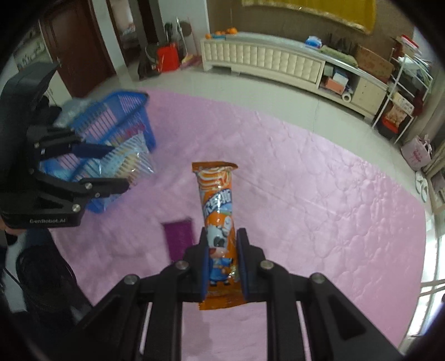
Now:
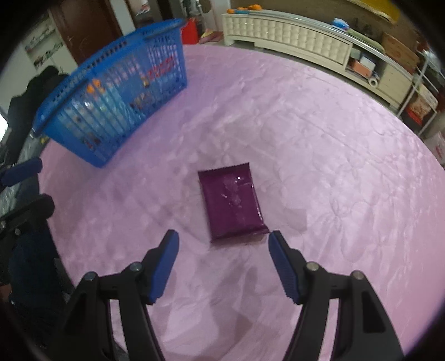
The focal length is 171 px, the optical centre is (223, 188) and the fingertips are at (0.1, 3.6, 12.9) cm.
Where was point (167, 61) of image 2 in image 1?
[136, 130]
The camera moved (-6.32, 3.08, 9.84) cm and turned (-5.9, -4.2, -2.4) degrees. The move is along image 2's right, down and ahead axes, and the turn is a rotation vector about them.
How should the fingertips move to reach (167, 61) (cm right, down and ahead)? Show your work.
In image 1: (136, 130)
Lens distortion: too large to triangulate
Depth: about 18.2 cm
Right of the camera: about -7.8 cm
Down from the camera: about -17.9 cm
Offset = (right, down, depth) - fingertips = (-7.8, -17.9, 18.2) - (0.1, 3.6, 12.9) = (-7.9, -21.5, 5.3) cm
If I closed now, would that point be between the fingertips? no
